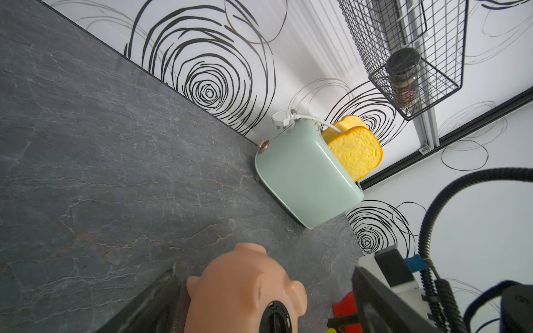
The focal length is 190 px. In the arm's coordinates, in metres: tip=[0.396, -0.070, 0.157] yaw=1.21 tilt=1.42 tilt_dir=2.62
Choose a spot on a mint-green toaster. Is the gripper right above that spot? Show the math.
Mint-green toaster: at (298, 168)
Spot straight below the gripper: (138, 329)
Gap right in the picture ≈ 0.153 m
Gap up in the picture ≈ 0.253 m
Picture right, in the arm's axes = (cos(yaw), sin(yaw)) = (cos(1.21), sin(1.21)) = (0.353, 0.936)
Picture up, in the arm's axes = (-sin(yaw), cos(yaw)) = (-0.936, 0.353)
Move = gap right * picture right + gap up * picture up = 0.153 * (0.353, 0.936) + 0.253 * (-0.936, 0.353) = (-0.183, 0.233) m
New position = tip + move = (0.396, -0.070) + (-0.183, 0.233) = (0.213, 0.163) m
Distance to move = sqrt((-0.183)^2 + 0.233^2) = 0.296 m
Lined up (within 0.02 m)? 0.296 >= 0.02, so no
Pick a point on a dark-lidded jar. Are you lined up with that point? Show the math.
Dark-lidded jar: at (402, 66)
Spot straight below the gripper: (138, 329)
Gap right in the picture ≈ 0.118 m
Gap up in the picture ≈ 0.264 m
Picture right, in the arm's axes = (cos(yaw), sin(yaw)) = (cos(1.21), sin(1.21)) = (0.353, 0.936)
Picture up, in the arm's axes = (-sin(yaw), cos(yaw)) = (-0.936, 0.353)
Move = gap right * picture right + gap up * picture up = 0.118 * (0.353, 0.936) + 0.264 * (-0.936, 0.353) = (-0.205, 0.204) m
New position = tip + move = (0.396, -0.070) + (-0.205, 0.204) = (0.191, 0.134) m
Distance to move = sqrt((-0.205)^2 + 0.204^2) = 0.289 m
Lined up (within 0.02 m)? 0.289 >= 0.02, so no
